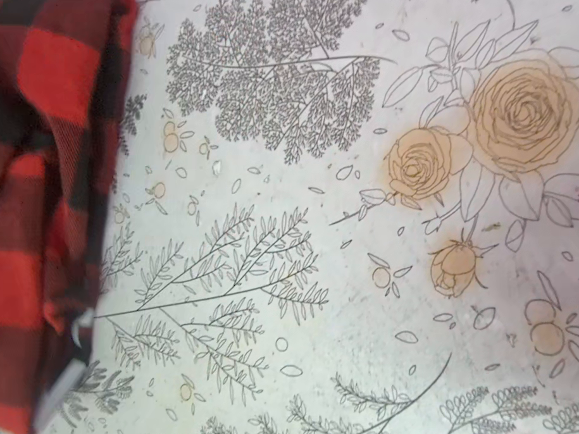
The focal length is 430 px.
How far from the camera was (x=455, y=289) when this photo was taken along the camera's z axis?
14.5 centimetres

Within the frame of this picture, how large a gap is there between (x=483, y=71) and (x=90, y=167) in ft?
0.728

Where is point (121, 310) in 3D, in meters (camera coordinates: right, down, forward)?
(-0.085, 0.047, 0.261)

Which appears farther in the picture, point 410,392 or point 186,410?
point 186,410

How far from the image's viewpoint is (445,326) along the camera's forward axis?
14.6cm

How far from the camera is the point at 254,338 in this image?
0.202 metres

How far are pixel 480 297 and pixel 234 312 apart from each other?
0.116m

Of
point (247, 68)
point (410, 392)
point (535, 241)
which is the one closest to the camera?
point (535, 241)

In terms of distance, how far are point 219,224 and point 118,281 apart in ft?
0.255

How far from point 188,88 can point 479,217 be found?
0.169 metres

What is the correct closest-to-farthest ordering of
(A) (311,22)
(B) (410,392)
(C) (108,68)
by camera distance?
(B) (410,392)
(A) (311,22)
(C) (108,68)

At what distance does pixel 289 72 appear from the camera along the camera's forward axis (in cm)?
20.3

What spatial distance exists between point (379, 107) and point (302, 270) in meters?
0.073

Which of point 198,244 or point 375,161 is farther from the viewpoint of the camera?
point 198,244

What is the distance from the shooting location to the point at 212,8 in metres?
0.239

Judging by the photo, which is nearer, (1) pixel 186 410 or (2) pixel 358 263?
(2) pixel 358 263

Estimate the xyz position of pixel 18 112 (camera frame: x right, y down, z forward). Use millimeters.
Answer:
(-148, -56, 295)

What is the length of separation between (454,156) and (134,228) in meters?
0.181

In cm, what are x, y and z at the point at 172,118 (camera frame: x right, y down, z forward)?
(-5.8, -4.9, 25.1)

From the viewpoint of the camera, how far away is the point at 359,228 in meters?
0.173

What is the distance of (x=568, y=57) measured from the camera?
0.126 meters

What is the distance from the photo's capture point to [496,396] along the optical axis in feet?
0.434

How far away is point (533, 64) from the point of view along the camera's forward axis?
0.133m
